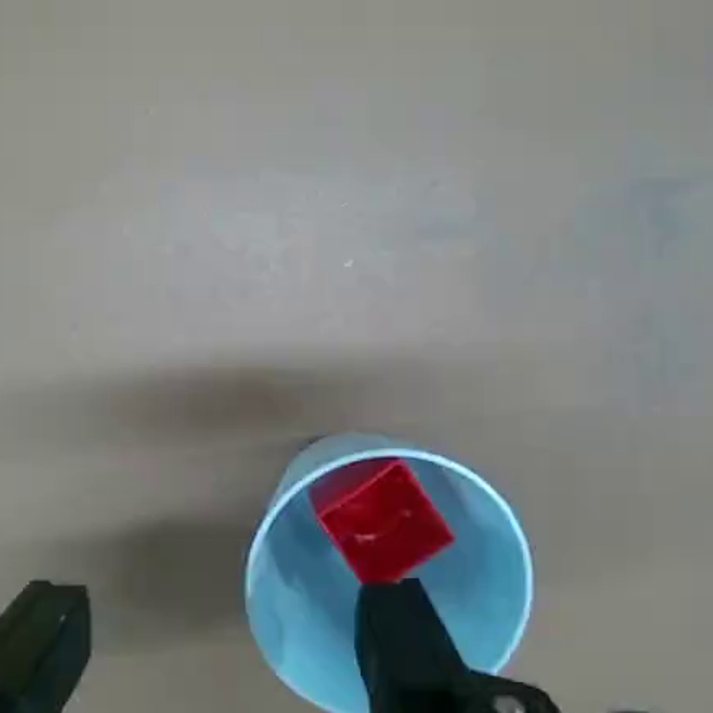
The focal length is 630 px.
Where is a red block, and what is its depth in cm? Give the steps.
Location: (385, 518)
Endpoints: (337, 544), (420, 487)
Apparent size = √((420 − 337)² + (544 − 487)²) = 101 px
Physical size ≈ 3.0 cm
Depth = focal length × physical size / apparent size = 630 × 3.0 / 101 = 18.7 cm
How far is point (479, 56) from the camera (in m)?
0.23
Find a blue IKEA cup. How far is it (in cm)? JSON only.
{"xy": [471, 569], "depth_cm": 19.1}
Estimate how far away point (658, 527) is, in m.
0.25
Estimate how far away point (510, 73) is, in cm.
22.8
